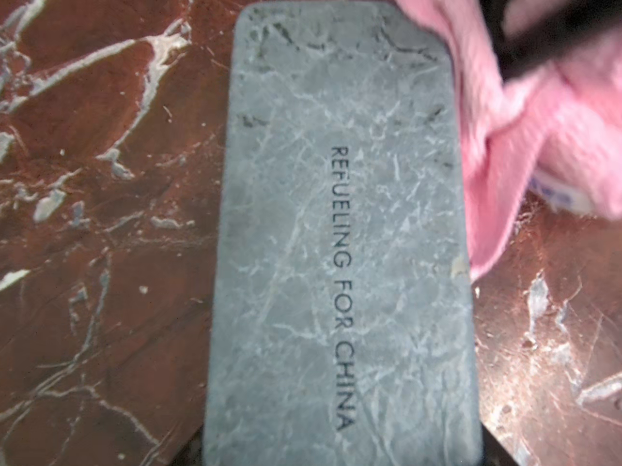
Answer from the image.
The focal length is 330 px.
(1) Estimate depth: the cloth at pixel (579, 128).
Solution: 82 millimeters.
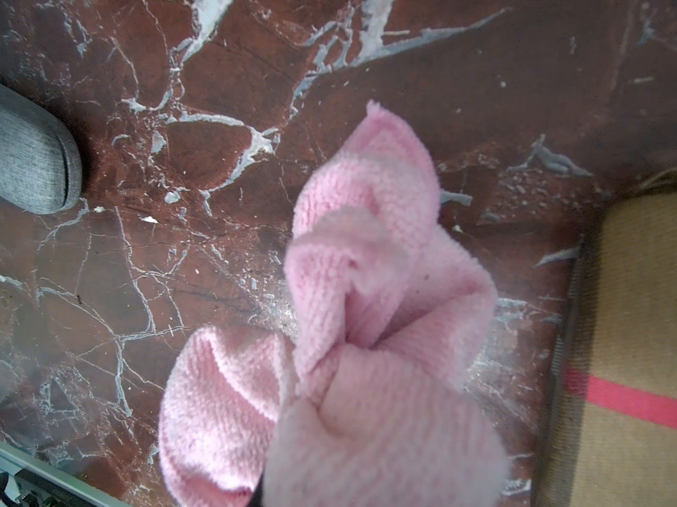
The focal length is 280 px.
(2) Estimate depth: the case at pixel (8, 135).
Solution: 163 millimeters.
